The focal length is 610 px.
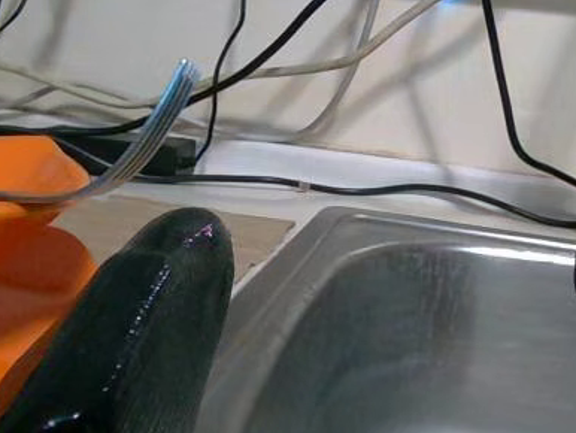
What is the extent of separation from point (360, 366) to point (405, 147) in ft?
0.719

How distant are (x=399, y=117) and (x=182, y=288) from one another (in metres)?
0.482

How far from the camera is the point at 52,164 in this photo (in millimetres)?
281

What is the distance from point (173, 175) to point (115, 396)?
1.584 feet

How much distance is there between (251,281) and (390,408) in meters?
0.178

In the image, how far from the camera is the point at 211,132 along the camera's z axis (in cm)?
53.2

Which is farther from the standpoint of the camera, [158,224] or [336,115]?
[336,115]

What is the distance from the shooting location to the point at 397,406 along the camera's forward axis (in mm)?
440

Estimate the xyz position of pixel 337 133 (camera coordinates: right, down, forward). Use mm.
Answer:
(48, -77, 553)

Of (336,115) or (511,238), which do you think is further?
(336,115)

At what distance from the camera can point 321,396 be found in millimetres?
365

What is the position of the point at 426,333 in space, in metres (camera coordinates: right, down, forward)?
(0.102, 0.086, 0.434)

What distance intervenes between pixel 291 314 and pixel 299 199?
225mm

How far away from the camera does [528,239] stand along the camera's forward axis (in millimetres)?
438

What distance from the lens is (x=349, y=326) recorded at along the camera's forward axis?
38.9cm

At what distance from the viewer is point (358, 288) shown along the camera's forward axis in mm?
395

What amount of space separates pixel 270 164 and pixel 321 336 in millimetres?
244

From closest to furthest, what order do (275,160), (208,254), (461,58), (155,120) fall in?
(208,254)
(155,120)
(461,58)
(275,160)

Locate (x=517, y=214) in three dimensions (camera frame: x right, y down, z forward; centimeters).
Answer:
(19.9, -0.2, 49.9)

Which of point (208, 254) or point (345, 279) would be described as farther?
point (345, 279)

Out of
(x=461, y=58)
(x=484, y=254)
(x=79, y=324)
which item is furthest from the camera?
(x=461, y=58)

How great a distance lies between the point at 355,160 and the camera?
1.793 feet

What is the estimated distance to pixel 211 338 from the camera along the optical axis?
9.1cm
